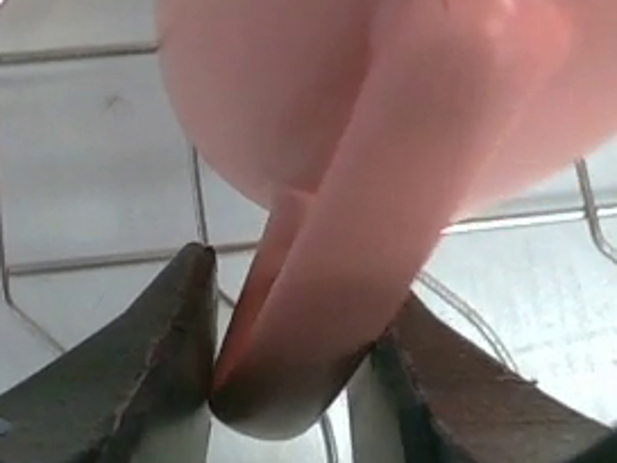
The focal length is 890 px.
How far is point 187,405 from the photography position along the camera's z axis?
9.0 centimetres

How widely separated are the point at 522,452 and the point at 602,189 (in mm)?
198

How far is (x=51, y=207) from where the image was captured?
0.209 meters

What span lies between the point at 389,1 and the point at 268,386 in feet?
0.217

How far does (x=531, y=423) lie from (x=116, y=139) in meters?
0.154

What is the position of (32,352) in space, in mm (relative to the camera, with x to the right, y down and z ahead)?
(-63, 28, 205)

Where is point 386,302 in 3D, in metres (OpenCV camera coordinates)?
(0.009, 0.008, 0.101)

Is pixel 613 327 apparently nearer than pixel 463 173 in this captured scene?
No

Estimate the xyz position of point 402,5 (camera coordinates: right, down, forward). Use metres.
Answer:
(0.008, -0.018, 0.071)

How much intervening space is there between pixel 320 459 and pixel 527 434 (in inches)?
5.55

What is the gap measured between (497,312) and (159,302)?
0.124 metres

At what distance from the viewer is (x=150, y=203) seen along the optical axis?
0.694 feet

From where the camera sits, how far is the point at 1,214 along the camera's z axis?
207 mm

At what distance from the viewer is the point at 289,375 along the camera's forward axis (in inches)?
4.72

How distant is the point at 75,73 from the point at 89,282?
0.167 feet

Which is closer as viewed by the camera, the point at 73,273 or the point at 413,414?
the point at 413,414

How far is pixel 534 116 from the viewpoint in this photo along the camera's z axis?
0.079m

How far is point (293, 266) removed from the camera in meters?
0.099

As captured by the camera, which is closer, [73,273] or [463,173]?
[463,173]

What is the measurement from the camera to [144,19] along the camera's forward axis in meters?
0.217

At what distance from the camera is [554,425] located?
7.8cm
